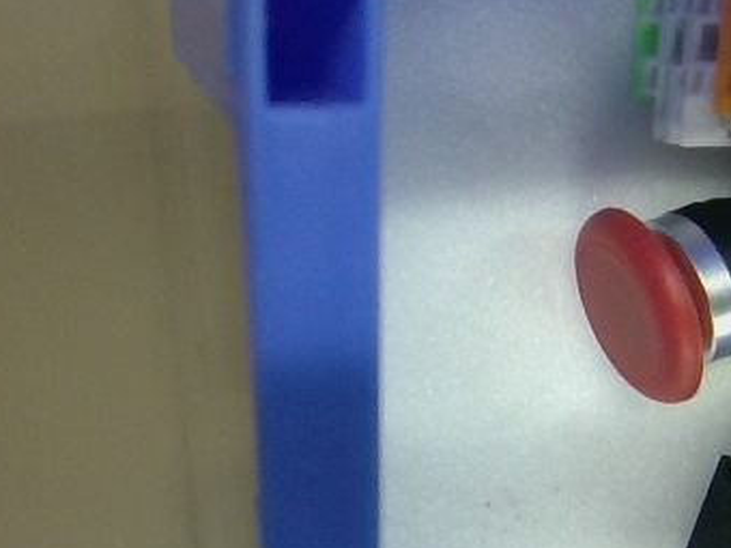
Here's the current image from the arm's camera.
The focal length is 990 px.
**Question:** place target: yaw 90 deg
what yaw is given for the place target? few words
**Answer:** 90 deg

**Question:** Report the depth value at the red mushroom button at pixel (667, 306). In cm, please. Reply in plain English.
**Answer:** Looks like 25.9 centimetres.

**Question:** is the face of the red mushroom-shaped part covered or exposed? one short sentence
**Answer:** Its red face is exposed, with nothing covering it.

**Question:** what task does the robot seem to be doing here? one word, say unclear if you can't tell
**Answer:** Unclear

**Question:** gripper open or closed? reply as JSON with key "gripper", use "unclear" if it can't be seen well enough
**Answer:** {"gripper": "unclear"}

